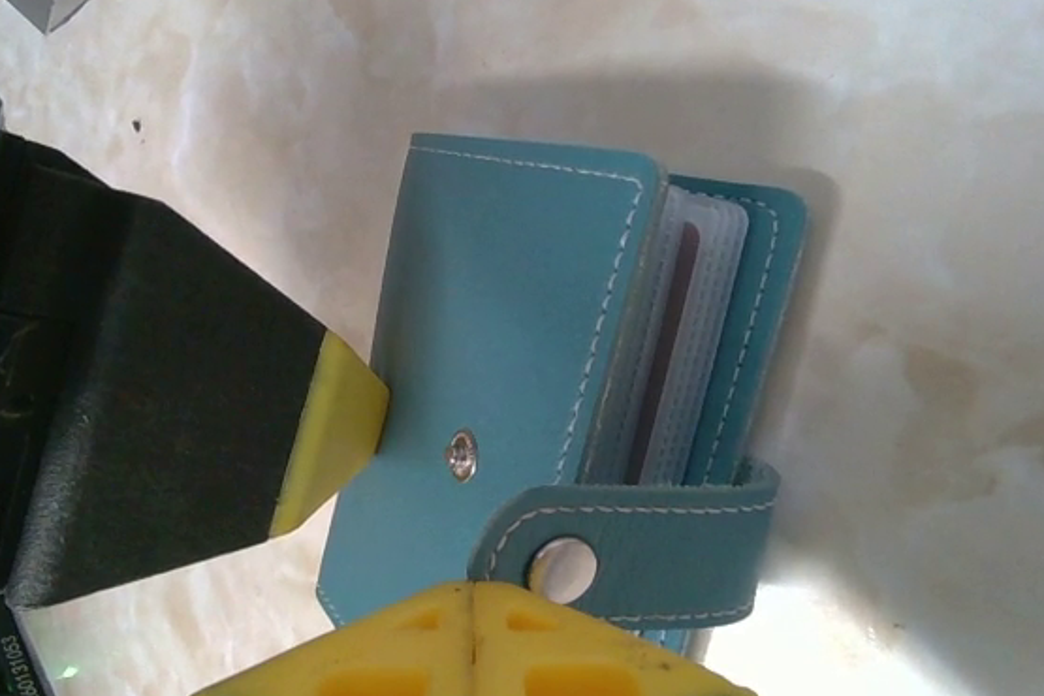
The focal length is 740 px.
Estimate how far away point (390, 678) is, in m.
0.070
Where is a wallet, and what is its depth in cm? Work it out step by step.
Pixel: (582, 300)
Edges: (546, 549), (590, 147)
Span in the image = √((590 - 546)² + (549 - 147)²) = 404 px
Actual span ≈ 5.7 cm
Distance = focal length × actual span / span in the image = 740 × 5.7 / 404 = 10.4 cm
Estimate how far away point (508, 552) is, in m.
0.092
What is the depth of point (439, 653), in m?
0.072
